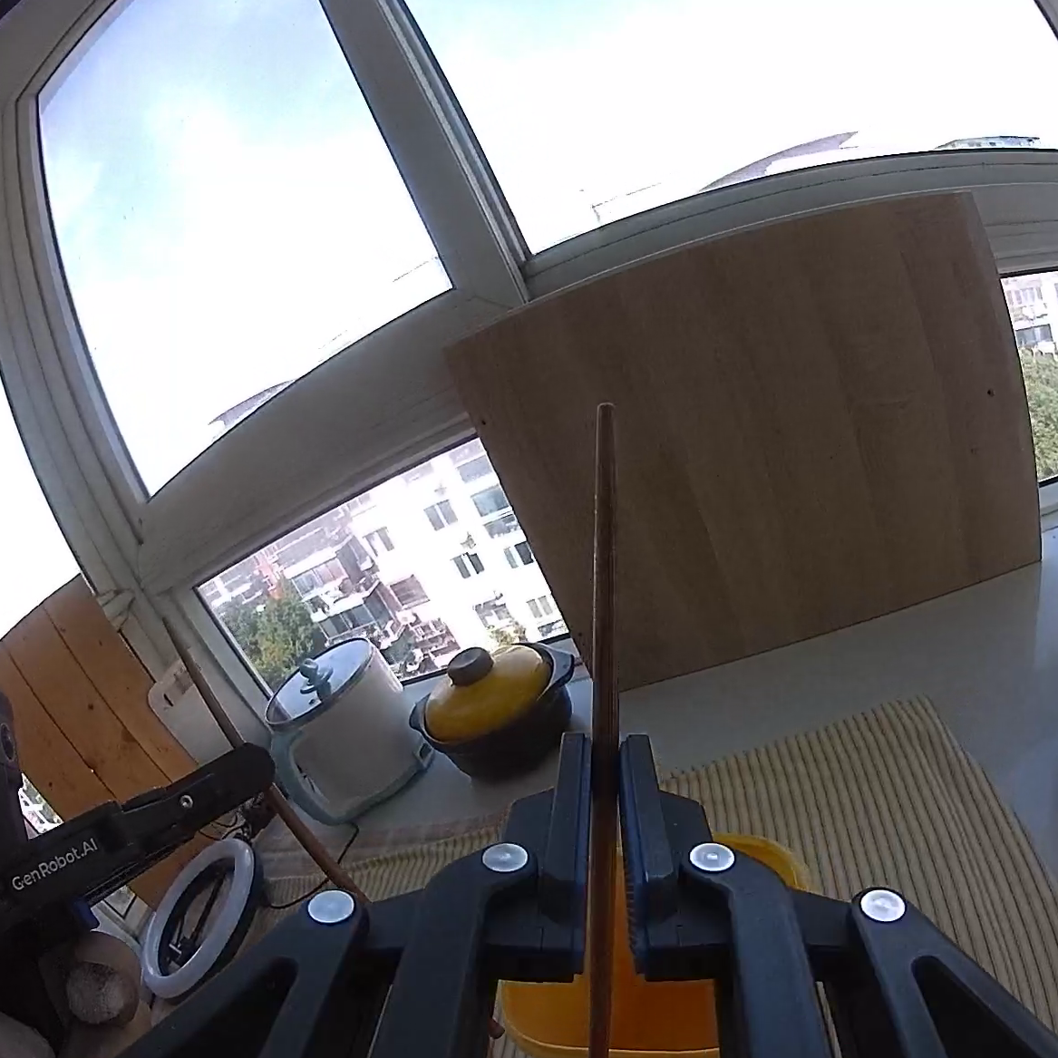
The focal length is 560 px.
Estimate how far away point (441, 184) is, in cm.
42.2
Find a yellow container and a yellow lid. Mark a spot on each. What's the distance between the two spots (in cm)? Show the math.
Yellow container: at (542, 1008), depth ≈ 21.3 cm
Yellow lid: at (487, 689), depth ≈ 55.4 cm
Offset in the image plane ≈ 13.4 cm
Depth offset = 55.4 - 21.3 = 34.1 cm
Total distance = √(offset in the image plane² + depth offset²) = √(13.4² + 34.1²) = 36.6 cm
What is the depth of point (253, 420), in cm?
56.0
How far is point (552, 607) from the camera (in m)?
0.725
